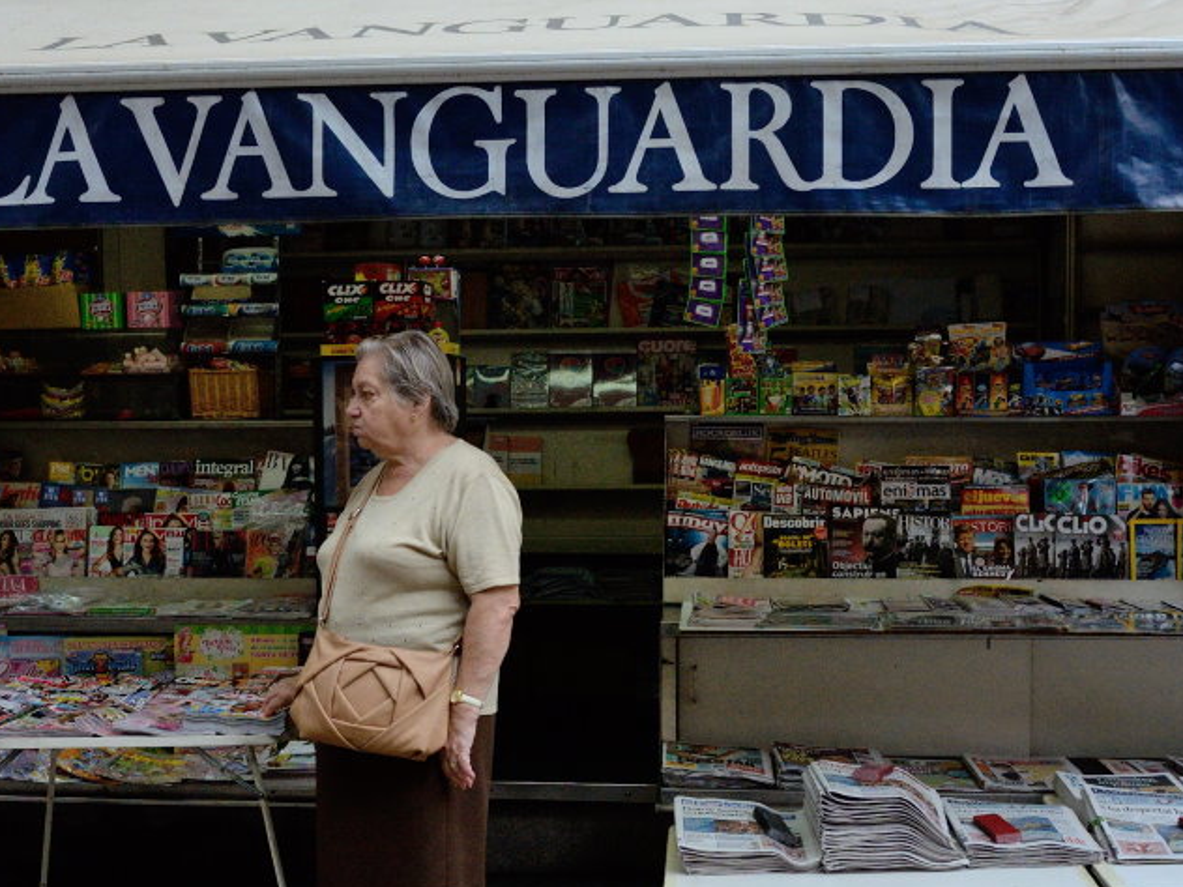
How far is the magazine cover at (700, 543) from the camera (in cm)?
559.0
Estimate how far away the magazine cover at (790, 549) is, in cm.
561.7
